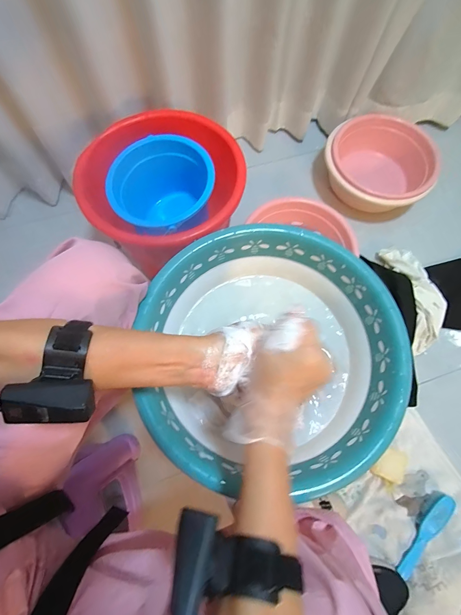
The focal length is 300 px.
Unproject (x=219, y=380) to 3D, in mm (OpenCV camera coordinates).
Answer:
(-11, 74, 300)

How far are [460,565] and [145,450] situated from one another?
714 millimetres

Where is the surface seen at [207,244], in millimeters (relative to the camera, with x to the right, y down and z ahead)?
(-36, -97, 455)

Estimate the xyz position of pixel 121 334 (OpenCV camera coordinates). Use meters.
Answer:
(-0.110, 0.027, 0.299)

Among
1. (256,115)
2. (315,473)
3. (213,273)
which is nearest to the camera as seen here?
(315,473)

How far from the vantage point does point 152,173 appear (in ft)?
2.153

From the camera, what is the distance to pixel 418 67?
80.4 cm

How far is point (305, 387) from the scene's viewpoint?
0.929 feet

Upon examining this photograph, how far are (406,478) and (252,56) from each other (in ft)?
3.794

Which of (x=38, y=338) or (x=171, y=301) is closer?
(x=38, y=338)

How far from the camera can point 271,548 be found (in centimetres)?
22.6

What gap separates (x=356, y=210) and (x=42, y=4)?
91.5 cm

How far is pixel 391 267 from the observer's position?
834mm

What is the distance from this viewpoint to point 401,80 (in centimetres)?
83.6

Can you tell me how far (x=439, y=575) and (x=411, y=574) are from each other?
54 millimetres

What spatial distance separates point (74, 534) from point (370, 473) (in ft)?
1.988

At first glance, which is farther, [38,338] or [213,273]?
[213,273]

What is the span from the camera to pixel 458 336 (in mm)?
825

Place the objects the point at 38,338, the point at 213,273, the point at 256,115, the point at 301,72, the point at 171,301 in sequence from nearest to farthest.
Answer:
the point at 38,338 → the point at 171,301 → the point at 213,273 → the point at 301,72 → the point at 256,115

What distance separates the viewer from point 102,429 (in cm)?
68.9

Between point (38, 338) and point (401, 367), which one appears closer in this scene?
point (38, 338)

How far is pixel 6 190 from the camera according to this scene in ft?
2.869

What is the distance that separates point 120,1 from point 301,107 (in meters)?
0.541
